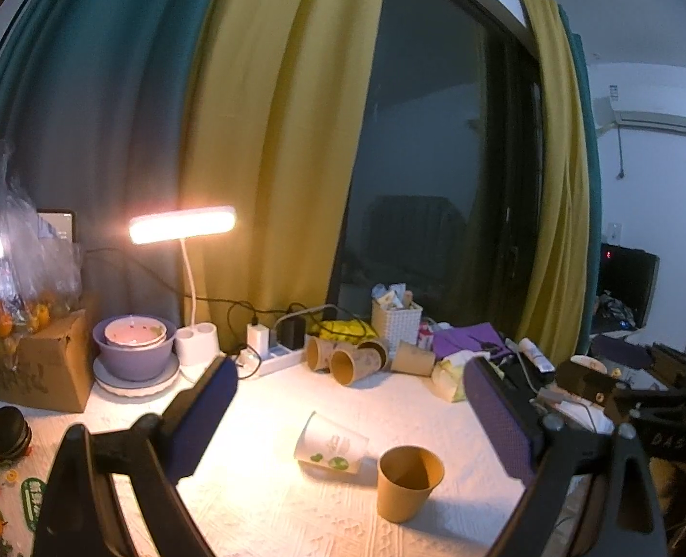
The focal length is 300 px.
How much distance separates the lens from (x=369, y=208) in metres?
0.993

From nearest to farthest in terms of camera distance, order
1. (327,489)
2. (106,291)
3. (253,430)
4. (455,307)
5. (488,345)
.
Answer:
(327,489)
(253,430)
(106,291)
(488,345)
(455,307)

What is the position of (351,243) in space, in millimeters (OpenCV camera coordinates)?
(27, -116, 987)

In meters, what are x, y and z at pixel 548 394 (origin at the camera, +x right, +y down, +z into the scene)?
(0.411, 0.233, 0.456)

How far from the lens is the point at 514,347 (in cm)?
64.1

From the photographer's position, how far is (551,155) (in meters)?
0.892

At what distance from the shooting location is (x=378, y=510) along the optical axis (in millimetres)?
255

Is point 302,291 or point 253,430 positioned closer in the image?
point 253,430

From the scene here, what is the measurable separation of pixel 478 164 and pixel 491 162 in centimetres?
7.7

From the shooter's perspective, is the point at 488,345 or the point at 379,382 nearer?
the point at 379,382

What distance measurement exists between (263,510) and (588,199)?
141.4 centimetres

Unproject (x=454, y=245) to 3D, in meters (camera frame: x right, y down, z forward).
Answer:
(0.479, -0.141, 1.205)

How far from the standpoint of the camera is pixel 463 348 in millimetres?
657

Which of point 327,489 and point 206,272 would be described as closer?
point 327,489

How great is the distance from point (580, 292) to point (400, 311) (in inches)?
34.10

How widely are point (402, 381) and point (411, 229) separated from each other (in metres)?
0.671

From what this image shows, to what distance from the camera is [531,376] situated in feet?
1.724

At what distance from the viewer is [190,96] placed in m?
0.380

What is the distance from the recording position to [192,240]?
466 millimetres

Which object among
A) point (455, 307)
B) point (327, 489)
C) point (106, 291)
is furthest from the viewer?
point (455, 307)

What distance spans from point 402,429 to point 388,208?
78.6 centimetres

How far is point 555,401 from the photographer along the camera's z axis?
433 millimetres

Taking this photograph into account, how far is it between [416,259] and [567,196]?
71.0 centimetres
